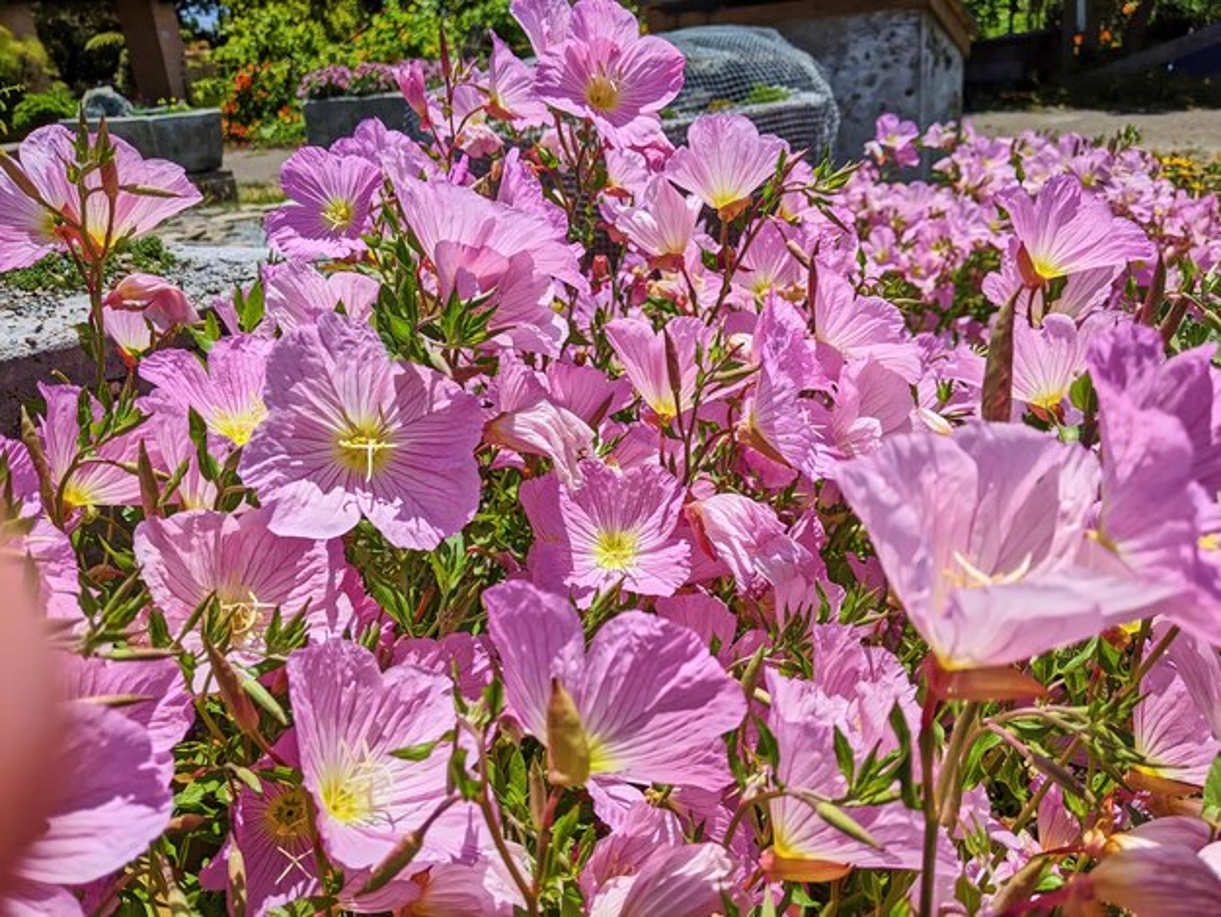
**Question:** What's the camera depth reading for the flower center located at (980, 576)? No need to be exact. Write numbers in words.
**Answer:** three hundred thirty-nine millimetres

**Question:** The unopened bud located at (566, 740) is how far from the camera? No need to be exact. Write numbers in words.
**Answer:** three hundred forty-four millimetres

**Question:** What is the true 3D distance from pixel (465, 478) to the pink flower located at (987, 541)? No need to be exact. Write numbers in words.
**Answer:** one hundred twelve millimetres

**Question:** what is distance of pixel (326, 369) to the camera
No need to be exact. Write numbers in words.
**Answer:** three hundred seventy-nine millimetres

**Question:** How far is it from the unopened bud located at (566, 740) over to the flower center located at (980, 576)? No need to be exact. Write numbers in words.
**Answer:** eighty-six millimetres

